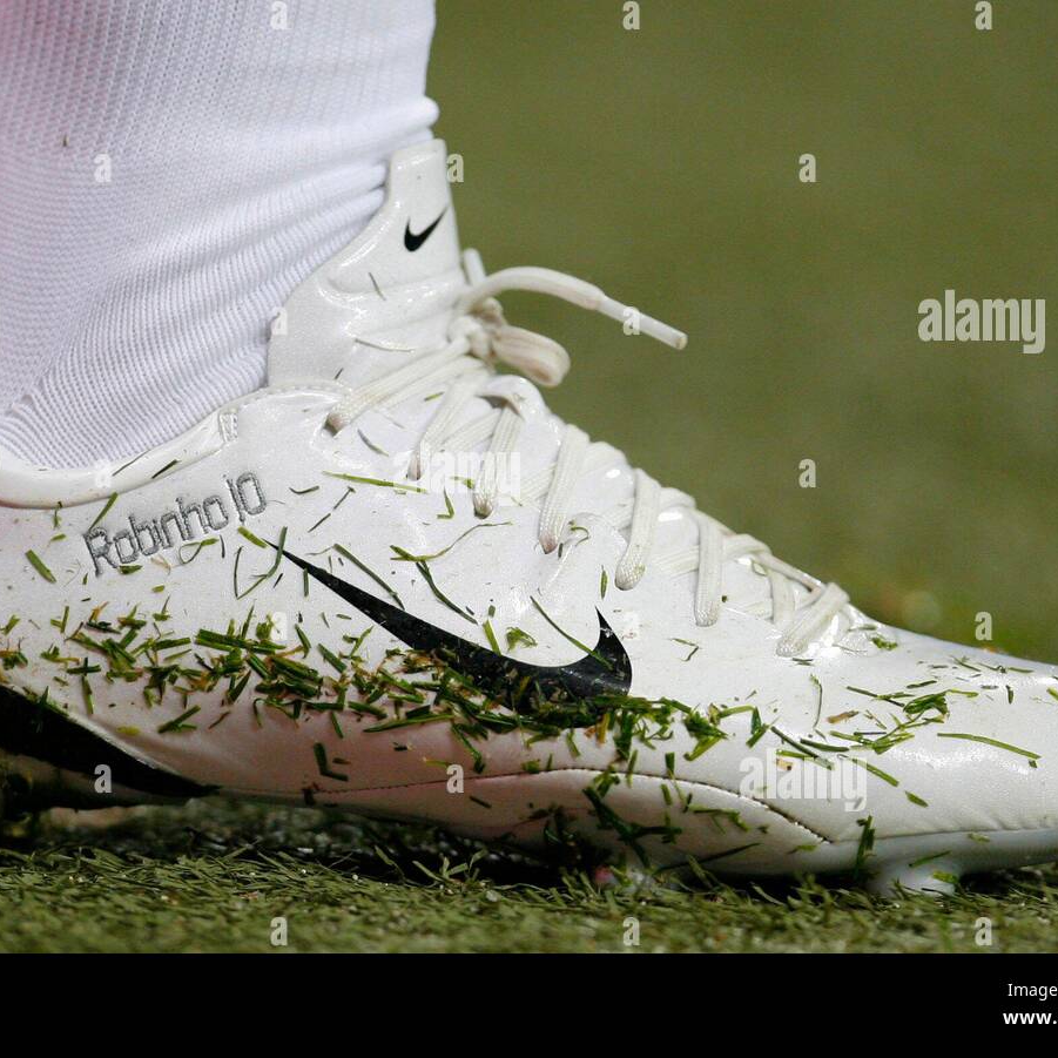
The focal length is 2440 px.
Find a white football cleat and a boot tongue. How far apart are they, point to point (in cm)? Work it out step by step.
White football cleat: at (405, 621), depth ≈ 47.6 cm
Boot tongue: at (376, 285), depth ≈ 50.0 cm
Offset in the image plane ≈ 6.8 cm
Depth offset = 50.0 - 47.6 = 2.4 cm
Total distance = √(offset in the image plane² + depth offset²) = √(6.8² + 2.4²) = 7.2 cm
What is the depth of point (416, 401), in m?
0.497
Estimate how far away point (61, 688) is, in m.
0.484
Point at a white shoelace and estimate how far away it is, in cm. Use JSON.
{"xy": [573, 452], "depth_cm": 49.7}
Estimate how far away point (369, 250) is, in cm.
49.8
